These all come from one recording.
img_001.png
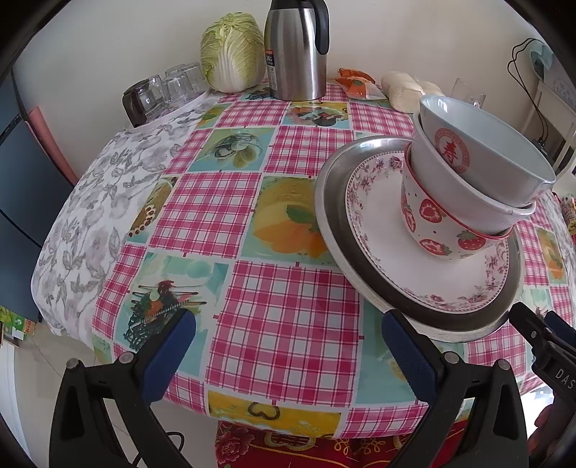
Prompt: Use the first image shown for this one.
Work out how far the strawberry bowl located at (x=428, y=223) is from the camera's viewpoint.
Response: 13 centimetres

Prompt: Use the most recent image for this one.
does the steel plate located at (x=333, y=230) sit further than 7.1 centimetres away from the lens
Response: yes

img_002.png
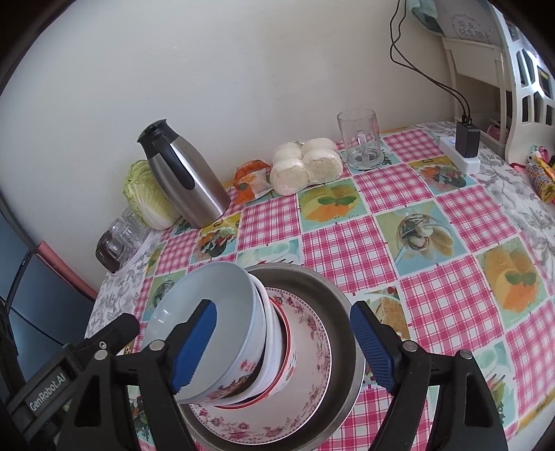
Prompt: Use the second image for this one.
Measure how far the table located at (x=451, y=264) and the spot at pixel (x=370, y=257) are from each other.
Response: 12 centimetres

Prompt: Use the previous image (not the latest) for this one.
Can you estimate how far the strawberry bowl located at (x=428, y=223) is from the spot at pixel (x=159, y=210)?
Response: 30 centimetres

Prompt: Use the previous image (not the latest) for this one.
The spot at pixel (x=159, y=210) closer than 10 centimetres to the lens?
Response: no

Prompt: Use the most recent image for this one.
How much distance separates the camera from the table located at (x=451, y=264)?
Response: 22 centimetres

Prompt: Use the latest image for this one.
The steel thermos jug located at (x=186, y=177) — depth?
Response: 36 centimetres

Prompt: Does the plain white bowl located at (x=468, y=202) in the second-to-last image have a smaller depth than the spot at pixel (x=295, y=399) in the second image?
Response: yes

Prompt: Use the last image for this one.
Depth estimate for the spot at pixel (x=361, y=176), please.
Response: 39 centimetres

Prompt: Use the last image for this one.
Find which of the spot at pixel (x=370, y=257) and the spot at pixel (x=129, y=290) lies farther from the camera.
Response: the spot at pixel (x=129, y=290)

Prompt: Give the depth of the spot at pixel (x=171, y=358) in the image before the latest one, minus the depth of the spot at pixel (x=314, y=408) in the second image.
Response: -6 centimetres

